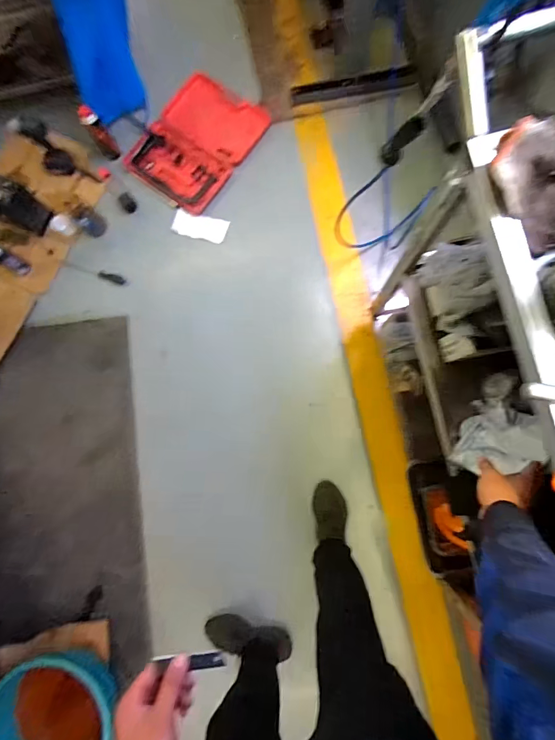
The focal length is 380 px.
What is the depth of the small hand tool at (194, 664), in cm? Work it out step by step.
Edges: (156, 666), (225, 659)
Actual span across the line of sight: about 8.8 cm
Apparent span = sqrt((225 - 156)^2 + (666 - 659)^2) = 69 px
Depth = focal length * actual span / apparent span = 380 * 8.8 / 69 = 48.5 cm
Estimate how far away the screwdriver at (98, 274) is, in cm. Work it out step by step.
Edges: (62, 264), (127, 282)
Actual span across the line of sight: about 27.0 cm
Apparent span = sqrt((127 - 62)^2 + (282 - 264)^2) = 67 px
Depth = focal length * actual span / apparent span = 380 * 27.0 / 67 = 153.1 cm
